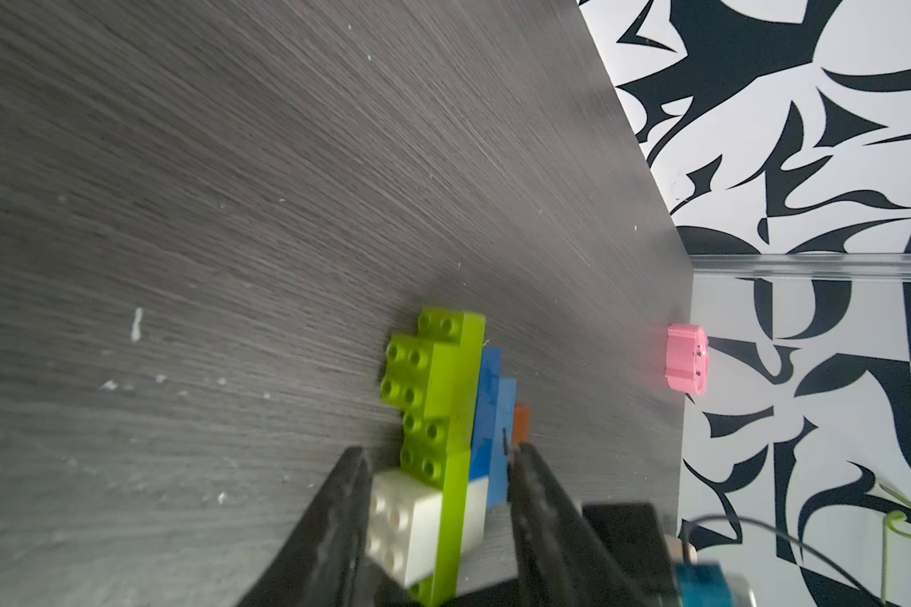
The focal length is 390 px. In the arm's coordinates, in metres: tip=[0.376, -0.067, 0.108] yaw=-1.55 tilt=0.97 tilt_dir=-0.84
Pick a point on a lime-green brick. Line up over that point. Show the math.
Lime-green brick: pixel (432, 372)
Spot straight below the gripper: (269, 401)
Gap right in the image ≈ 0.064 m
Gap up in the image ≈ 0.005 m
Image right, in the arm's axes = (cos(yaw), sin(yaw)) = (cos(-1.55), sin(-1.55)) = (0.021, -1.000)
Image up, in the arm's axes = (-sin(yaw), cos(yaw)) = (1.000, 0.021)
Move = gap right · image right + gap up · image up = 0.064 · (0.021, -1.000) + 0.005 · (1.000, 0.021) = (0.006, -0.064) m
New position = tip + move = (0.376, -0.067) + (0.006, -0.064) = (0.382, -0.131) m
Length of the move = √(0.006² + (-0.064)²) = 0.064 m
Already lined up (within 0.02 m)? 0.064 ≥ 0.02, so no
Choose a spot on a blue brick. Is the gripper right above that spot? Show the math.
Blue brick: pixel (509, 386)
Spot straight below the gripper: (269, 401)
Gap right in the image ≈ 0.129 m
Gap up in the image ≈ -0.012 m (measured in the arm's xy plane; from this camera angle, the point appears above the landing spot)
Image right, in the arm's axes = (cos(yaw), sin(yaw)) = (cos(-1.55), sin(-1.55)) = (0.021, -1.000)
Image up, in the arm's axes = (-sin(yaw), cos(yaw)) = (1.000, 0.021)
Move = gap right · image right + gap up · image up = 0.129 · (0.021, -1.000) + (-0.012) · (1.000, 0.021) = (-0.009, -0.129) m
New position = tip + move = (0.376, -0.067) + (-0.009, -0.129) = (0.367, -0.196) m
Length of the move = √((-0.009)² + (-0.129)²) = 0.129 m
Lined up (within 0.02 m)? 0.129 ≥ 0.02, so no
